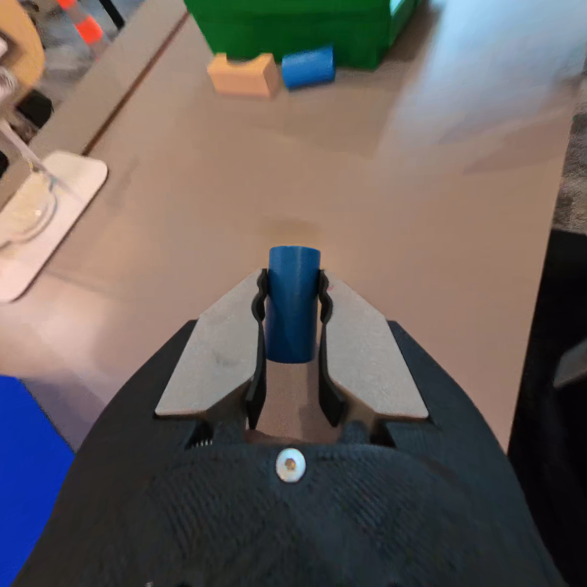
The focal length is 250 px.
The distance between the camera and the green bin at (292, 28) comes out to 29.3 cm.
The distance between the camera and the blue pillar at (293, 304) comes out to 12.7 cm.
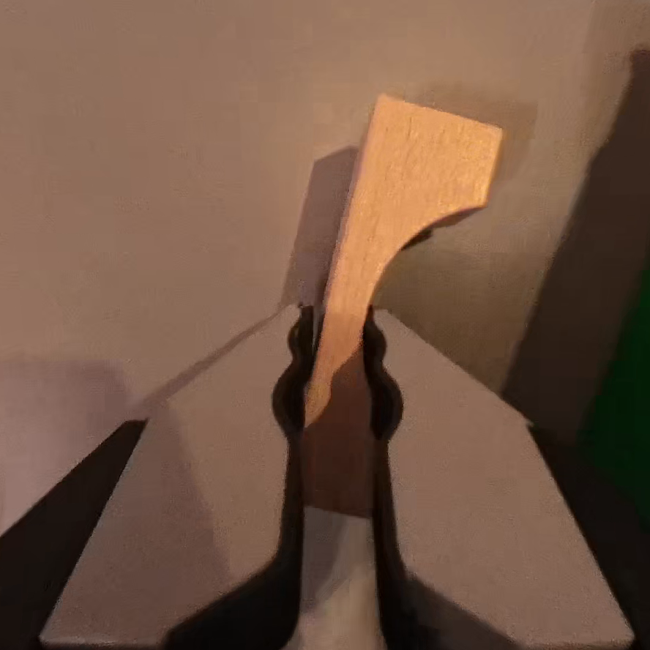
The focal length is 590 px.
The distance between the camera and the arch block at (405, 198) comes out to 12.8 cm.
The distance between the camera and the point at (476, 576) comes out to 6.8 cm.
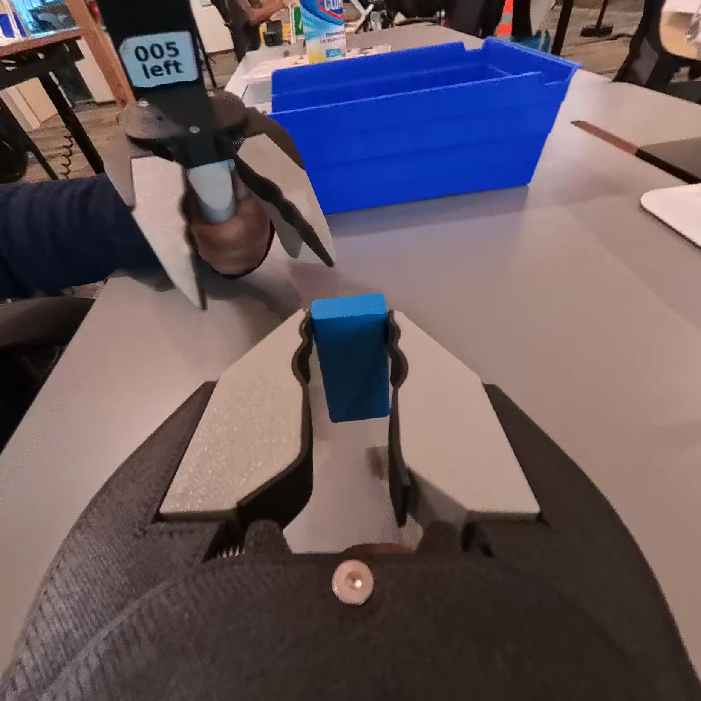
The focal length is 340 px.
The distance between the camera and the point at (510, 464) comes out to 7.2 cm.
The distance between the camera and the grey table at (518, 300) comes out to 25.5 cm.
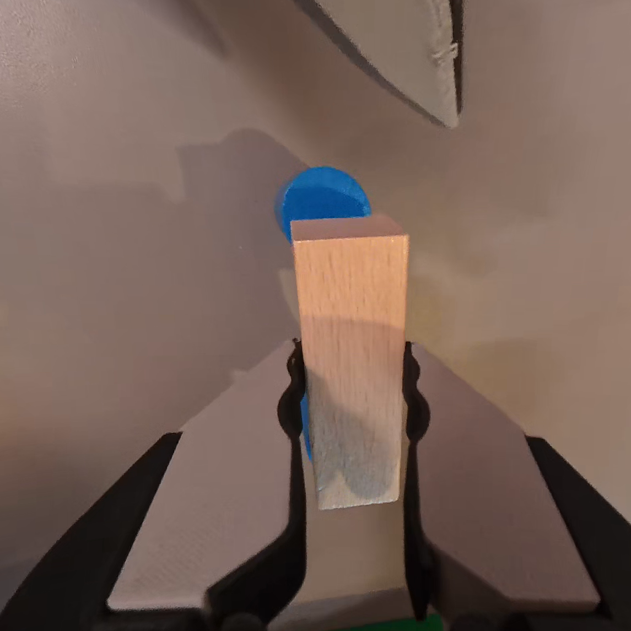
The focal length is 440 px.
The distance between the camera and the light wooden block at (350, 317) comes out to 12.3 cm.
The distance between the camera and the blue cylinder at (325, 200) comes out to 15.1 cm.
